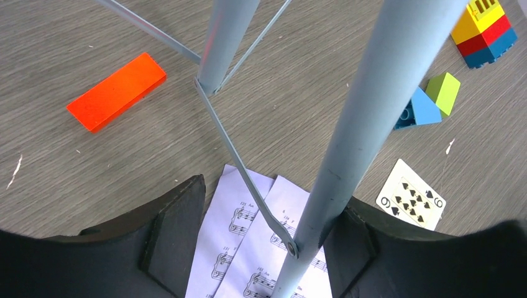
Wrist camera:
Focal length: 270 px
With y measured downward from the top of the image, whose center has the higher y number, the playing card located at column 409, row 200 or the green block located at column 444, row 84?
the playing card
Compared with the playing card located at column 409, row 200, does the green block located at column 444, row 84 have more room between it and the photo's bottom edge?
yes
